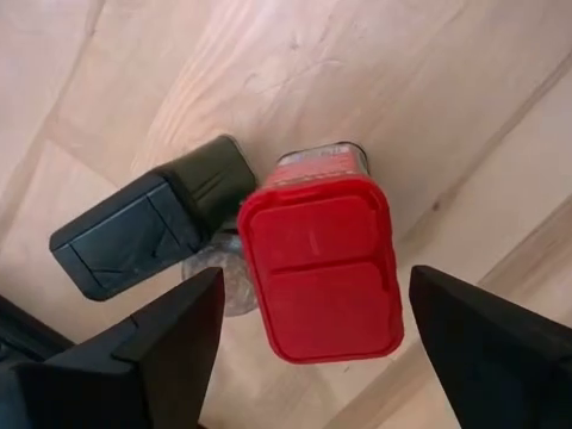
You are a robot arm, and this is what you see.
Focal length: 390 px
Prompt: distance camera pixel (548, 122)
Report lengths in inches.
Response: roughly 6.9 inches

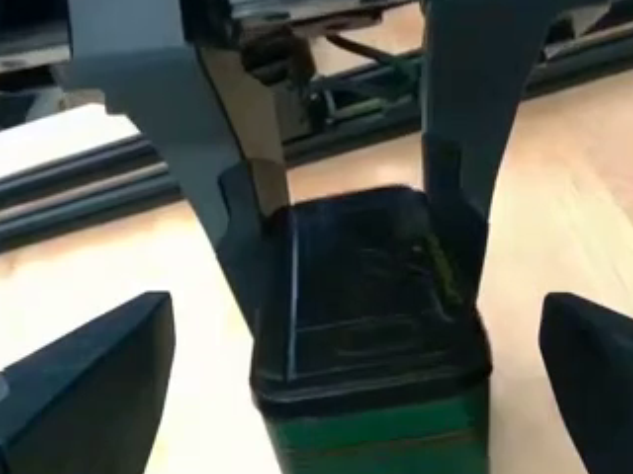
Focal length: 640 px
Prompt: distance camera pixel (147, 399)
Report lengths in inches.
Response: roughly 3.6 inches

